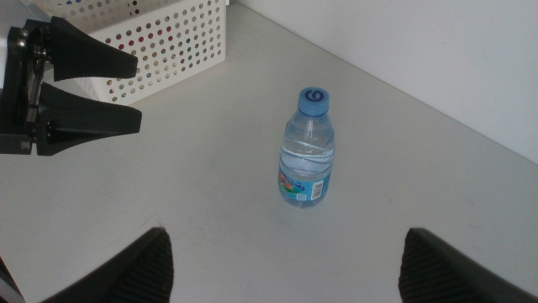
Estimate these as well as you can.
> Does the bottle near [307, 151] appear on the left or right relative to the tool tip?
right
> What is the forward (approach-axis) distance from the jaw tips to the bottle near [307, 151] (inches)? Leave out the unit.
11.1
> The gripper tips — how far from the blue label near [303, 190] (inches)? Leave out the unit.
13.1
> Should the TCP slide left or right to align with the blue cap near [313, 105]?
right
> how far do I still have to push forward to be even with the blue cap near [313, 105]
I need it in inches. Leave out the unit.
10.5
